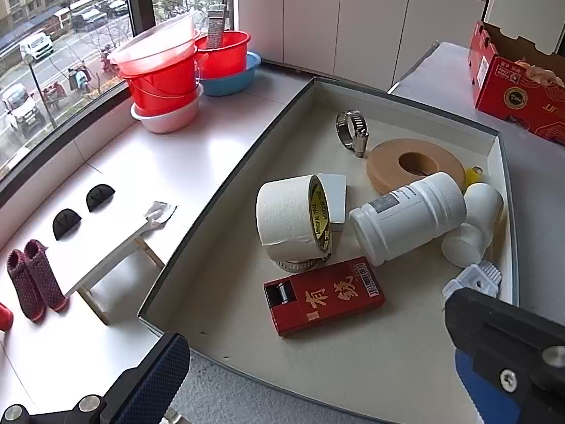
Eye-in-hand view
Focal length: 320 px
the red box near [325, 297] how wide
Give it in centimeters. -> ~3.3 centimeters
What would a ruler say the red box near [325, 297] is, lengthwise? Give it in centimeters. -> ~6.7 centimeters
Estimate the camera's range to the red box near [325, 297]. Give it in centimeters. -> ~18.6 centimeters
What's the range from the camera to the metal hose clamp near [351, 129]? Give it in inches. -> ~10.5 inches
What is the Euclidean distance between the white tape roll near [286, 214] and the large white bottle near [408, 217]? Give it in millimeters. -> ~72 millimeters
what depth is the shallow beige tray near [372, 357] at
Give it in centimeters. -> ~17.9 centimeters
